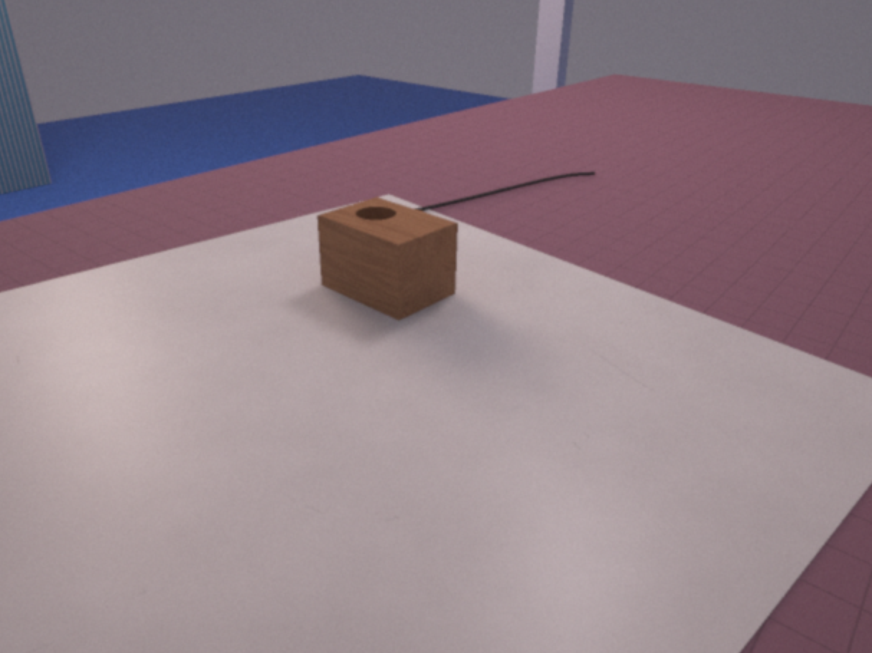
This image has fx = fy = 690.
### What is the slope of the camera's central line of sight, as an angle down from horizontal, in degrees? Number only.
29

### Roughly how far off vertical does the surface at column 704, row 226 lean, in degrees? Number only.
90

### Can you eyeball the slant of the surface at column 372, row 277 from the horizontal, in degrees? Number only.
90

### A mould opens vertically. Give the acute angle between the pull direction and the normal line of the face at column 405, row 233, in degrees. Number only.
1

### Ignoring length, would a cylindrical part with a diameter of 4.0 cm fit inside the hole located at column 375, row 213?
no

